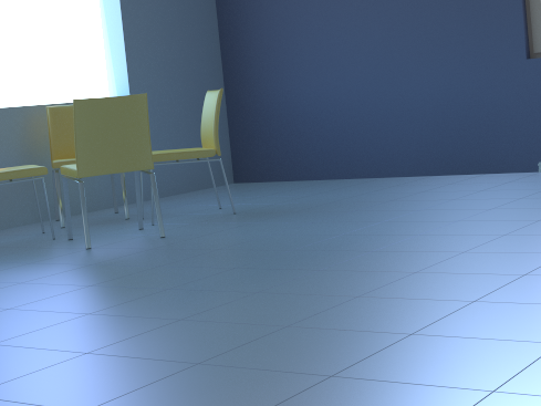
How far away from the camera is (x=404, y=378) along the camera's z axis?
208cm

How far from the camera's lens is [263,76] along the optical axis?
23.8 feet

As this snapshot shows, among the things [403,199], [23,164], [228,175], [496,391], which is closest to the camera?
[496,391]

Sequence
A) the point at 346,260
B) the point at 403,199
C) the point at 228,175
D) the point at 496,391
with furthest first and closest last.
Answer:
the point at 228,175 → the point at 403,199 → the point at 346,260 → the point at 496,391

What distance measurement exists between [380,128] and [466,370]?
4712 millimetres

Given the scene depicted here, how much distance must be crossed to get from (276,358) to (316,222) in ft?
7.91

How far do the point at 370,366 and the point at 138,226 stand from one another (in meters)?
3.16

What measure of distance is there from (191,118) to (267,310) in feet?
14.6

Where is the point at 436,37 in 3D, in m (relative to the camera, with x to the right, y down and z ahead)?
(1.09, -1.09, 6.34)

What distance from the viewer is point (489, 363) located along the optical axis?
211 centimetres

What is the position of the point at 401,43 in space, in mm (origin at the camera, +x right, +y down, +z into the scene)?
(876, -1071, 6507)

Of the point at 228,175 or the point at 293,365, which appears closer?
the point at 293,365

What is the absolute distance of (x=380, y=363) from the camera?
2221mm

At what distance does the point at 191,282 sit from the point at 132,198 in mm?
3333

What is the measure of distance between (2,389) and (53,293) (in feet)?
4.04

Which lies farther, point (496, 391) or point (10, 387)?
point (10, 387)

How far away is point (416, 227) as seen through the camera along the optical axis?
13.9ft

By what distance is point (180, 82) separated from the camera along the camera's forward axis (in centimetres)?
714

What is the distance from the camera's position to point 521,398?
186cm

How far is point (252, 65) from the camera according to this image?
7311 mm

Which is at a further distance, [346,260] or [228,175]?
[228,175]

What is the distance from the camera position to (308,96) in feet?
23.1

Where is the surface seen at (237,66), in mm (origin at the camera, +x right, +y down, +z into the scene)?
(-249, -1026, 7402)
